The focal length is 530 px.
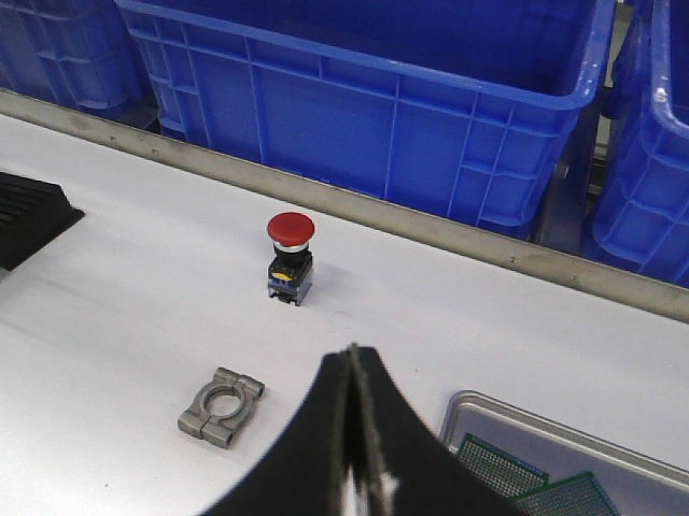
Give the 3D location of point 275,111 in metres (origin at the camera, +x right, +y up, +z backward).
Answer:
(-0.063, 0.129, -0.507)

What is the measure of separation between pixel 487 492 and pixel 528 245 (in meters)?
0.46

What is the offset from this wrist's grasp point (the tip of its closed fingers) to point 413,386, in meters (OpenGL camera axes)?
(0.053, -0.076, -0.292)

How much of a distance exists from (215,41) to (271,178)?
14.7cm

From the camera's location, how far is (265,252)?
51.1cm

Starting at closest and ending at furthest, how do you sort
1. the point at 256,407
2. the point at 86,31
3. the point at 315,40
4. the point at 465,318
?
the point at 256,407, the point at 465,318, the point at 86,31, the point at 315,40

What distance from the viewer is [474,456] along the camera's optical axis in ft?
1.20

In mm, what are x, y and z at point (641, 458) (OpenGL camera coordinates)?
(206, -146, -367)

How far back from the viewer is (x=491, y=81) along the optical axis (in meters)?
0.69

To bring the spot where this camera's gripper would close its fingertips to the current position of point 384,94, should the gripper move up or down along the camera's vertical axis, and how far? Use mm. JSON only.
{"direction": "up", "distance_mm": 158}

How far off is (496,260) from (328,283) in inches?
6.56

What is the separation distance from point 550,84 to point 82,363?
2.015 feet

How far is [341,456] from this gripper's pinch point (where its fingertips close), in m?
0.04

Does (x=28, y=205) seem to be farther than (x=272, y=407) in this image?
Yes

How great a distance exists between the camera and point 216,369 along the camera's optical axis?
15.56 inches

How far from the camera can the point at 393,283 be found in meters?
0.49

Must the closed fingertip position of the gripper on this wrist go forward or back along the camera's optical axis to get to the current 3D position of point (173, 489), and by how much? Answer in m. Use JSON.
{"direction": "forward", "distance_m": 0.222}

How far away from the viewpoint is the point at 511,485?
0.35 meters

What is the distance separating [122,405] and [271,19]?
1.858 feet

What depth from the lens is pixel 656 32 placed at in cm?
46.3

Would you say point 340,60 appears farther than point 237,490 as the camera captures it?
Yes

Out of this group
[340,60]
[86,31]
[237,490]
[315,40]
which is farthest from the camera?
[315,40]

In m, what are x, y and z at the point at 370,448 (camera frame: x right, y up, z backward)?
(0.004, -0.029, -0.077)

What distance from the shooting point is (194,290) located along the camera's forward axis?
46.8 cm

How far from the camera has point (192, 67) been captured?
0.50m

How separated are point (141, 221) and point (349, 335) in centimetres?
24.6

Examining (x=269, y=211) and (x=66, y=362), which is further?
(x=269, y=211)
